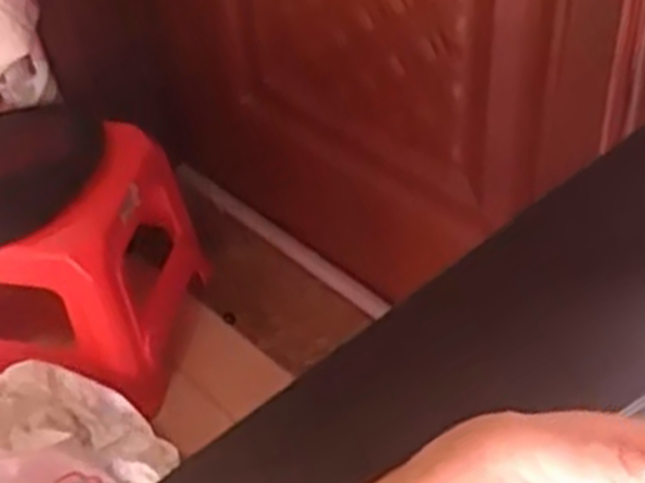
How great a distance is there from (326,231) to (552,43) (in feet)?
2.077

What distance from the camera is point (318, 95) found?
1.306 m

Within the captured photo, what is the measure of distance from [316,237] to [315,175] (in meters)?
0.117

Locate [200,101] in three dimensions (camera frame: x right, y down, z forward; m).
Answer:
(-0.191, -0.220, 1.599)

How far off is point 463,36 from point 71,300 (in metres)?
0.548

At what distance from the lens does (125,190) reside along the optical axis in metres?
1.236

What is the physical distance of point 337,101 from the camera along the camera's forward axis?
1.272m

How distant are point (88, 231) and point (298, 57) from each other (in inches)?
13.35

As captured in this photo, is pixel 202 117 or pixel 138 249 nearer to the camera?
pixel 138 249

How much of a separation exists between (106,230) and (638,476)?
1.034 meters

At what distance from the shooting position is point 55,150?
1.299 metres

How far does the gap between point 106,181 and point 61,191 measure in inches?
2.89

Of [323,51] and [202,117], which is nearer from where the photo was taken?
[323,51]

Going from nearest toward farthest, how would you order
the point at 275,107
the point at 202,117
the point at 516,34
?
the point at 516,34
the point at 275,107
the point at 202,117

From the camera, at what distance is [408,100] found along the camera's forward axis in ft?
3.754

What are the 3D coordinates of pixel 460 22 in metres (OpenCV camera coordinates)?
(0.138, -0.218, 1.017)

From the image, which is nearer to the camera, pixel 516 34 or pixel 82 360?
pixel 516 34

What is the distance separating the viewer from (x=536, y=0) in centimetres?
93.8

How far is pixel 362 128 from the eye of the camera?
4.141ft

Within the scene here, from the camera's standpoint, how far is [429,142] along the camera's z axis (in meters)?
1.174

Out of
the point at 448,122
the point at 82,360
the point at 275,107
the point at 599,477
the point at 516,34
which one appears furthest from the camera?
the point at 275,107

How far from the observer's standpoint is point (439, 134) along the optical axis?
1149 millimetres

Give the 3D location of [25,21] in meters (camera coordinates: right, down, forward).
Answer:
(-0.358, -0.266, 1.228)
